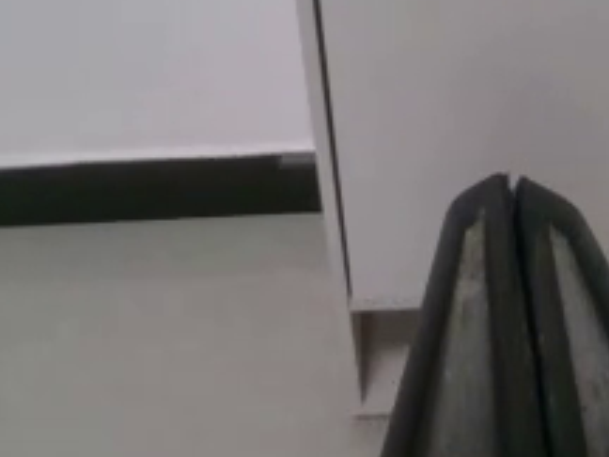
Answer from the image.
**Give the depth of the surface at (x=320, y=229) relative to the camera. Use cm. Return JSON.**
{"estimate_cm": 79.3}

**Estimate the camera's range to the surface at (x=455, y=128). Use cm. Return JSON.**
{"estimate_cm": 46.1}

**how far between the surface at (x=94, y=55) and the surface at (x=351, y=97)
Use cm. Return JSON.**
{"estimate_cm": 33.3}

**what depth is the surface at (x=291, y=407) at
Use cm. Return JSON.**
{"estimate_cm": 66.6}

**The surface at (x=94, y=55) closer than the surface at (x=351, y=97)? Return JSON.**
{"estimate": false}

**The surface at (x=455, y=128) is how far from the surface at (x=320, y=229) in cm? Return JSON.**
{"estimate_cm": 34.1}

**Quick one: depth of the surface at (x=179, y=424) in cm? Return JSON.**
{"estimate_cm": 66.9}

